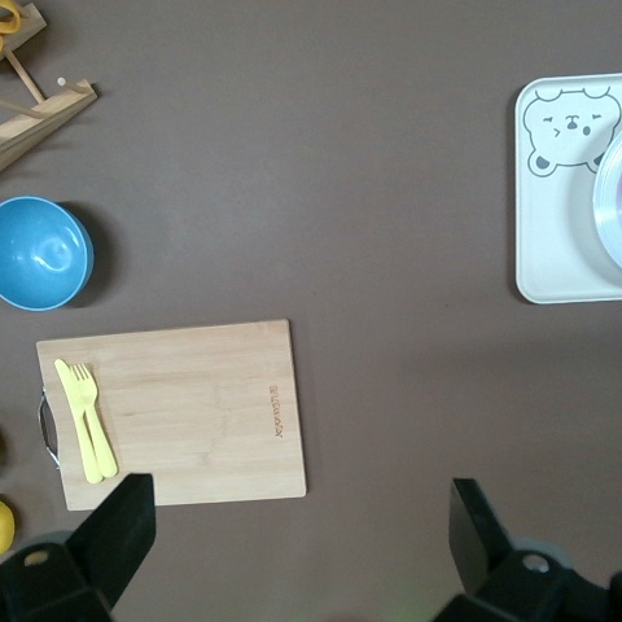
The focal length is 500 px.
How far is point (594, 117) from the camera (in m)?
0.596
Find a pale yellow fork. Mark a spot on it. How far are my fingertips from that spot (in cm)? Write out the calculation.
Where the fingertips would meet: pixel (302, 506), depth: about 16.4 cm
Pale yellow fork: pixel (87, 388), depth: about 65.0 cm
Forward = object depth - fingertip depth = 65.0 - 16.4 = 48.6 cm
Right of the fingertips: about -31.1 cm
Down from the fingertips: about 3.1 cm
Straight-line distance = sqrt(forward^2 + right^2 + down^2) = sqrt(48.6^2 + (-31.1)^2 + 3.1^2) = 57.8 cm
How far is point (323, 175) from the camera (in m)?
0.618
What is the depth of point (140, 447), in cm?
66.5
